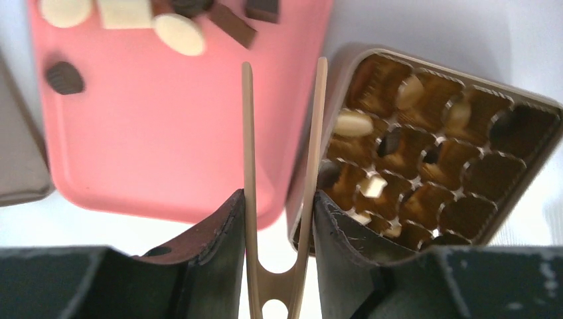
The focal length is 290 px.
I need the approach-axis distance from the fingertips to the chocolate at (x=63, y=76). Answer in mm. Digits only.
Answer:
112
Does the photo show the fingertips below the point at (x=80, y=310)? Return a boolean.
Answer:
False
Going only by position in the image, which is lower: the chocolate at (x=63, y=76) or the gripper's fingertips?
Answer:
The gripper's fingertips
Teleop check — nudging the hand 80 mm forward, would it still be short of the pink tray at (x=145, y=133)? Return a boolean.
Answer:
True
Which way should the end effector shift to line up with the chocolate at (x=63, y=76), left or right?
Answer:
left
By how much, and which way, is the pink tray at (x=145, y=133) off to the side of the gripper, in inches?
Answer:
left 4.9
